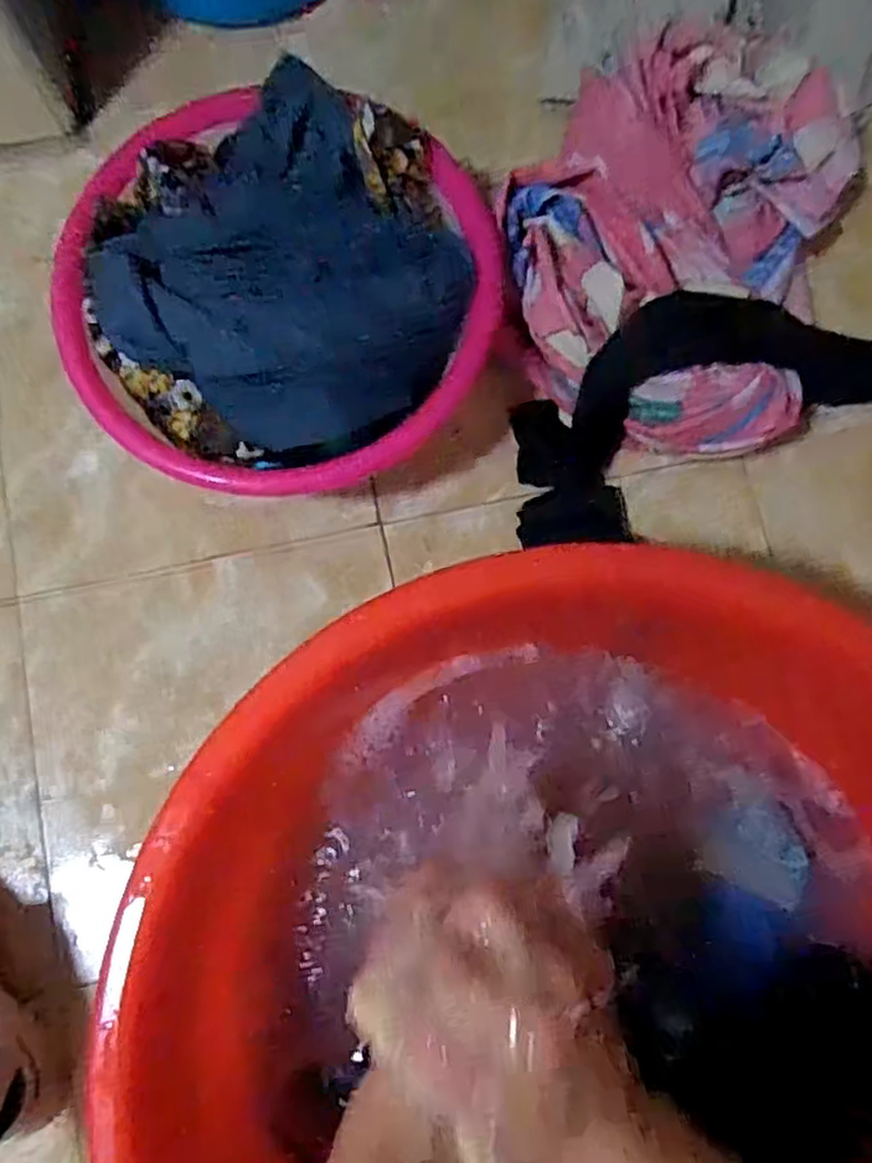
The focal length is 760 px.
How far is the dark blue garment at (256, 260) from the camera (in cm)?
54.0
